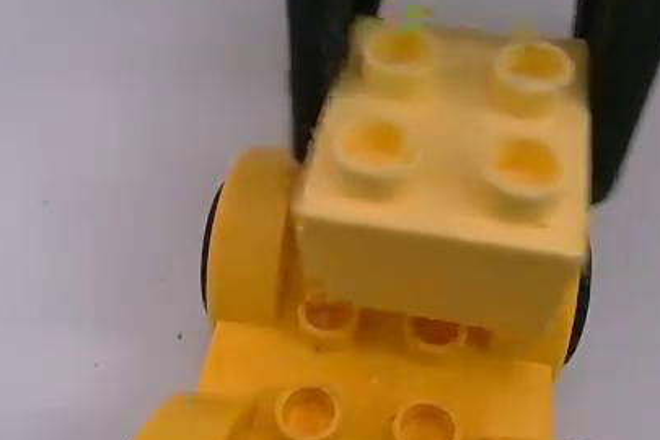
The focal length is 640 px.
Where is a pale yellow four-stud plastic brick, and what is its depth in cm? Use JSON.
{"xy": [444, 245], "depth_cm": 7.3}
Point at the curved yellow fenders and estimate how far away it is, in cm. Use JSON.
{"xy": [243, 245], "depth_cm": 9.5}
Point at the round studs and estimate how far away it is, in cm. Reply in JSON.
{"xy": [326, 315], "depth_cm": 9.7}
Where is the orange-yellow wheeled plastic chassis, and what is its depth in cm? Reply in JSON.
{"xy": [370, 375], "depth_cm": 9.2}
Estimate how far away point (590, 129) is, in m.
0.082
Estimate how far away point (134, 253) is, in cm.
13.3
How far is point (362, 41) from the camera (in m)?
0.086
